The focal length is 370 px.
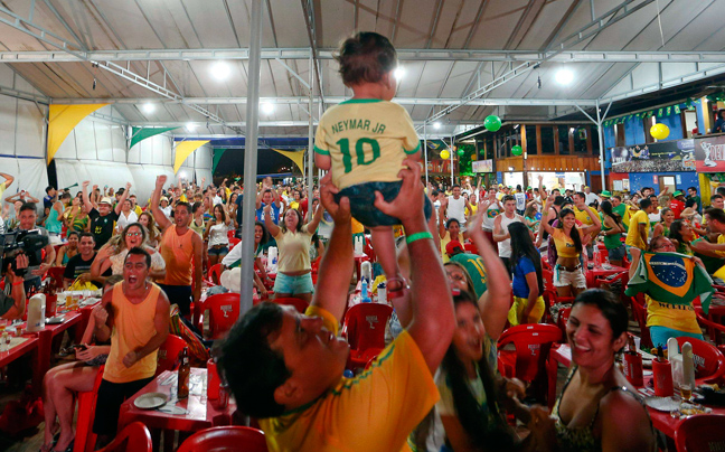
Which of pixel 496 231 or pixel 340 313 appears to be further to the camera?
pixel 496 231

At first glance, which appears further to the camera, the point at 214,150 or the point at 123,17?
the point at 214,150

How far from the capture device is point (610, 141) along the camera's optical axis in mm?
17969

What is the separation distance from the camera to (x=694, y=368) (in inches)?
92.6

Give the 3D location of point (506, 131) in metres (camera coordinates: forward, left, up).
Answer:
(21.41, -8.43, 5.54)

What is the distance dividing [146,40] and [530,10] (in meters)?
8.93

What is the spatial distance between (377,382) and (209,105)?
55.7 feet

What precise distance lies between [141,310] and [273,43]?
7406 millimetres

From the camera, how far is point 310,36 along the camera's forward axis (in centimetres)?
666

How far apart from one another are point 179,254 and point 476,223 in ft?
11.2

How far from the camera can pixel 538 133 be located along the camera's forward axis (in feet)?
65.3

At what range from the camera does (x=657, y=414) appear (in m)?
1.98

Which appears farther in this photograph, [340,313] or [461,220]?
[461,220]

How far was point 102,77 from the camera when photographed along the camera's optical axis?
12086 mm

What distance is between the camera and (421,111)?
16.0 meters

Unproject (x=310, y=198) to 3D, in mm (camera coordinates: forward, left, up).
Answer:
(7371, 1050, 553)

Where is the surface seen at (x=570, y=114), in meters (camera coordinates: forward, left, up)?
(19.41, -11.03, 5.92)

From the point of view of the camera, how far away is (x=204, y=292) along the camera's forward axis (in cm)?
466

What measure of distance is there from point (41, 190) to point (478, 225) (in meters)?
15.0

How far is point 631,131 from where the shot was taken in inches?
649

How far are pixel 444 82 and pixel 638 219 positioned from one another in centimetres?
899

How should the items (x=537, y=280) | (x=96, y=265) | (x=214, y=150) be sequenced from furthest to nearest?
(x=214, y=150) > (x=96, y=265) > (x=537, y=280)

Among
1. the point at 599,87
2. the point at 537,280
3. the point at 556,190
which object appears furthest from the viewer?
the point at 599,87
